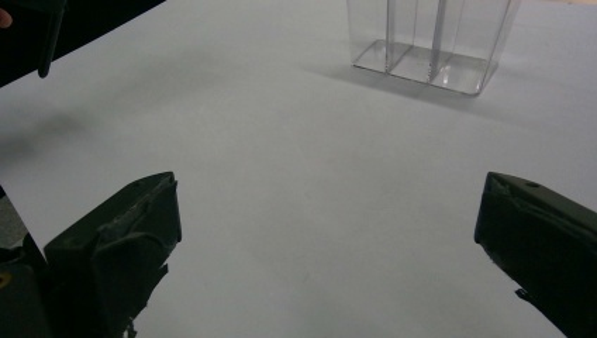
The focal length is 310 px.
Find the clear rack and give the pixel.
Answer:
(430, 42)

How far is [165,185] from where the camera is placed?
82mm

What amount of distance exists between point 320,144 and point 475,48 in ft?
0.456

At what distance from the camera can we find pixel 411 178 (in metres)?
0.221

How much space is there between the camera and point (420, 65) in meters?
0.271

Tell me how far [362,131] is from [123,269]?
0.223m

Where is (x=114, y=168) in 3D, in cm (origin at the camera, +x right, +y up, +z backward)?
(-17.4, 0.0, -28.9)

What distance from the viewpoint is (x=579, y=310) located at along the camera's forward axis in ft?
0.205

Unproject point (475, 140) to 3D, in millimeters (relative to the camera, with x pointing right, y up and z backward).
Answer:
(135, 22, -232)

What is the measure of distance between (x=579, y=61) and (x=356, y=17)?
0.197 metres

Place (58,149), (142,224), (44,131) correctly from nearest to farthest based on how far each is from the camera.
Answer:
(142,224) → (58,149) → (44,131)

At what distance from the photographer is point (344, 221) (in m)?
0.209

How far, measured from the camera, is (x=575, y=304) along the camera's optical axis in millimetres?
63

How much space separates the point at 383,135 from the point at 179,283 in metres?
0.188

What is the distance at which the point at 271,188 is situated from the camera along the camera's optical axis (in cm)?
23.9

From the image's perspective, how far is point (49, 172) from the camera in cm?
30.3

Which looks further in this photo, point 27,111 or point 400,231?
point 27,111

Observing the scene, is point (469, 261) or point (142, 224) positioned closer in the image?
point (142, 224)
